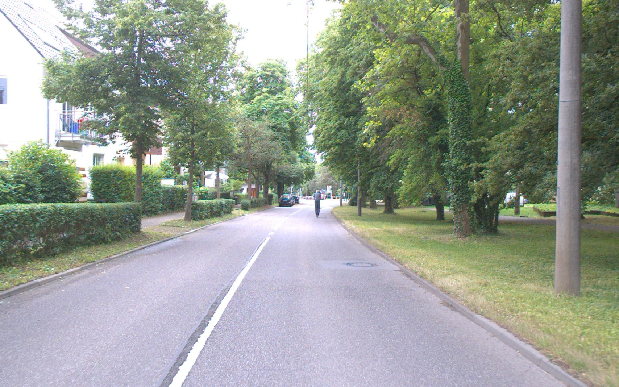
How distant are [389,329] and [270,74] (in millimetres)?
64657

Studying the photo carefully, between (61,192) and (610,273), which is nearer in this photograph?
(610,273)

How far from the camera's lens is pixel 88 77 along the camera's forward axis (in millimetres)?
17676

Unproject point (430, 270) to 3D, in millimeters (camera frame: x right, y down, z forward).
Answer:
(2299, 1388, 11148)

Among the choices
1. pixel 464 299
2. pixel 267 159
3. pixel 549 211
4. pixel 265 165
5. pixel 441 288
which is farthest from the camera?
pixel 265 165

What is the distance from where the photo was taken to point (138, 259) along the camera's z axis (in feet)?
46.3

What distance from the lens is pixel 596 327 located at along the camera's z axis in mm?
6246

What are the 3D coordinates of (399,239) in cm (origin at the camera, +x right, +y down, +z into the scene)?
(292, 142, 1905)

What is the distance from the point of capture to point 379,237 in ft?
63.9

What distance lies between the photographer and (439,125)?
71.4 ft

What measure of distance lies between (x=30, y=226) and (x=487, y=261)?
962 centimetres

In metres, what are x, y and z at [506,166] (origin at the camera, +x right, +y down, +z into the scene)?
(4.50, -0.60, 13.42)

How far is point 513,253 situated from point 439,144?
735cm

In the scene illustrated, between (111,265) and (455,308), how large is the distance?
782 centimetres

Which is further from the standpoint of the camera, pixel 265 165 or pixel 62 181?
pixel 265 165

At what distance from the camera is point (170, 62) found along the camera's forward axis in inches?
693

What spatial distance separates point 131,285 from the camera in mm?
9926

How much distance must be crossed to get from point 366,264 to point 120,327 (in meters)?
7.29

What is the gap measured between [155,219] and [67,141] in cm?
663

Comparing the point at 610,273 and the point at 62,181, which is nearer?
the point at 610,273

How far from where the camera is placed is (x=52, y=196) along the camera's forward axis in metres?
20.3

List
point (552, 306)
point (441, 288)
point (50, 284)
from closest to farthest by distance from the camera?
point (552, 306), point (441, 288), point (50, 284)

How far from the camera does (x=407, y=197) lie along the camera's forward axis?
73.4 feet
